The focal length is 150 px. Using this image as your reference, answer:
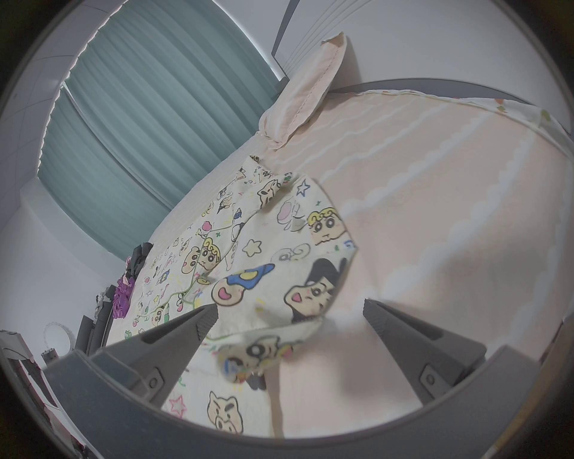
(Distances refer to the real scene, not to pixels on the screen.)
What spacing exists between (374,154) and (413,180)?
73mm

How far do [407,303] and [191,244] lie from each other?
1.168 ft

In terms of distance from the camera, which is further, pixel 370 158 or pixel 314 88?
pixel 314 88

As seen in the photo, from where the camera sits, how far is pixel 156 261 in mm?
466

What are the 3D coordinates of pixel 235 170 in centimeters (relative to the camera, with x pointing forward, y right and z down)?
(54.1, -19.1, -22.1)

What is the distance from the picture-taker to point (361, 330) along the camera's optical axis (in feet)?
0.265

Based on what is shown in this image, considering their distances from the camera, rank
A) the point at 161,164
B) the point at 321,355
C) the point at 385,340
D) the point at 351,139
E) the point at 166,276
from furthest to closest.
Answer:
1. the point at 161,164
2. the point at 166,276
3. the point at 351,139
4. the point at 321,355
5. the point at 385,340

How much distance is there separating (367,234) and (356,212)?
28 millimetres

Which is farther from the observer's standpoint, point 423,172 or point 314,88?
point 314,88

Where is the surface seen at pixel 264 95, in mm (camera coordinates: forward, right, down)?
(1170, -209, -1273)

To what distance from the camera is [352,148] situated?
20.7 cm

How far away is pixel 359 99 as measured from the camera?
34.5cm

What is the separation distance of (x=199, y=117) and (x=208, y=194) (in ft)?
3.834

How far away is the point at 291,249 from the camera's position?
0.150m

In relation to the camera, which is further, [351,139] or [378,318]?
[351,139]

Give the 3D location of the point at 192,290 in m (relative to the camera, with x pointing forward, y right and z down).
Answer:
(0.196, -0.137, 0.089)

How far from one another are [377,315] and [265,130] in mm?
624

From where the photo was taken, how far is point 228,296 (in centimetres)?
11.0

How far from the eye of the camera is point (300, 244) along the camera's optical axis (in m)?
0.146

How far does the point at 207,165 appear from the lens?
4.630 ft

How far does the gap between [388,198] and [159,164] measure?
192.5cm

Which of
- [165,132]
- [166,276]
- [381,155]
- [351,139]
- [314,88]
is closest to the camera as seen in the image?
[381,155]

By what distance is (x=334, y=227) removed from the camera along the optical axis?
13.3 centimetres
